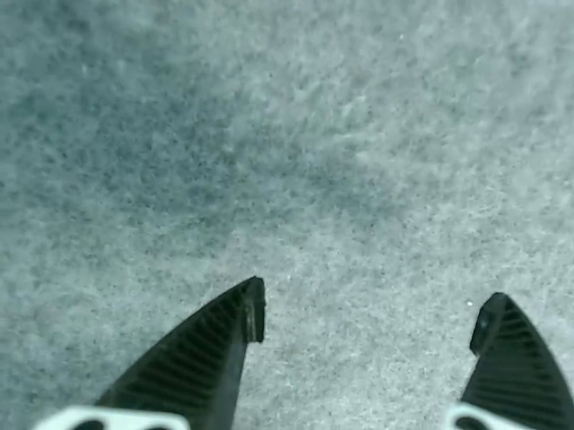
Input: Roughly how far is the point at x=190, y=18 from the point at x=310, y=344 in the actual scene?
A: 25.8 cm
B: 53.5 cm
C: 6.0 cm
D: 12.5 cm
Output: D
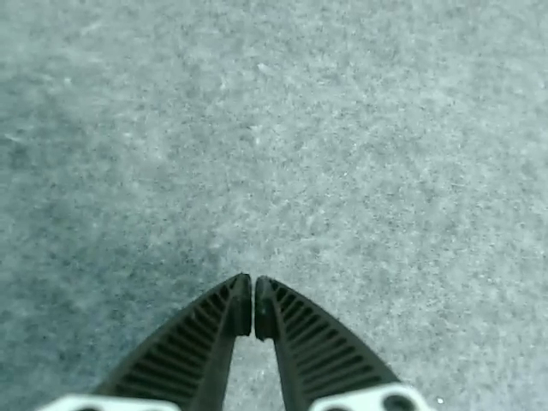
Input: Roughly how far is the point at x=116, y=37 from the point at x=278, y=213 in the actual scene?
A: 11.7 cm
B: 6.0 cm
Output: A
